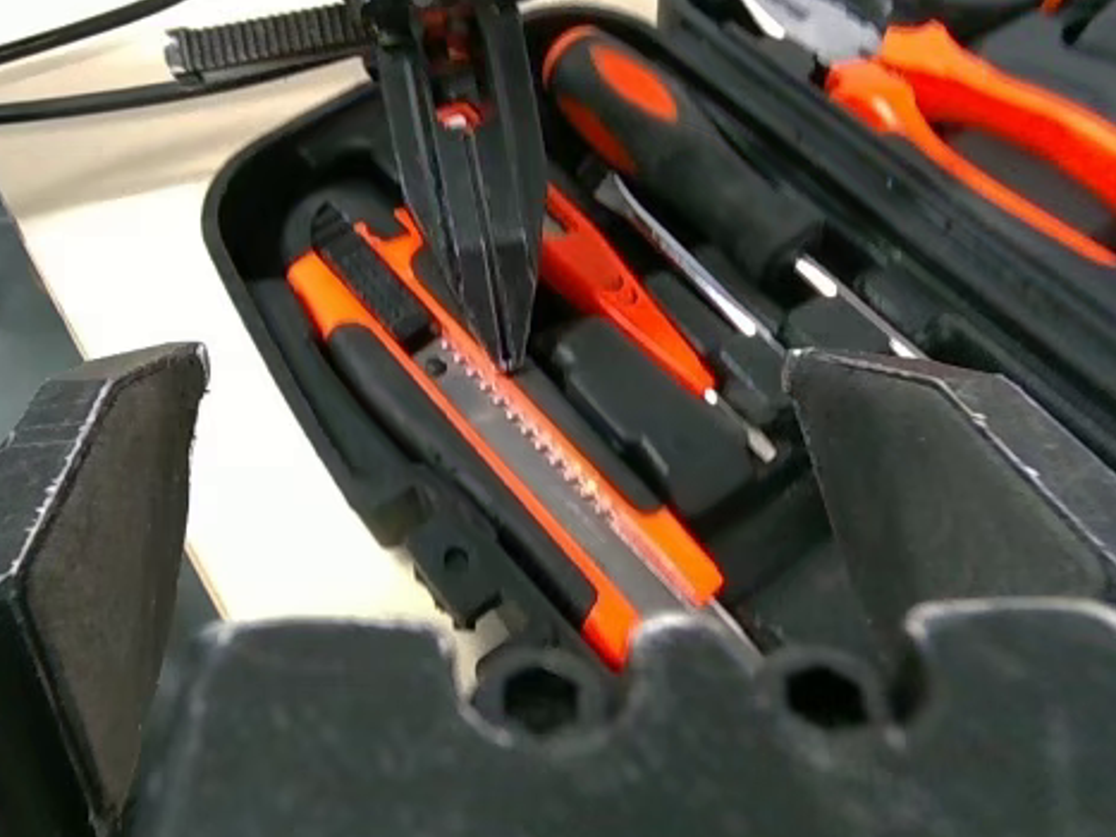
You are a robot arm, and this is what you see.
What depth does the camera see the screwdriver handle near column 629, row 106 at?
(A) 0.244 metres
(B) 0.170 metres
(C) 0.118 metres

A

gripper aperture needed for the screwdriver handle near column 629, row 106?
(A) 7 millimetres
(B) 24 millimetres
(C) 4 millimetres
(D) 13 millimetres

B

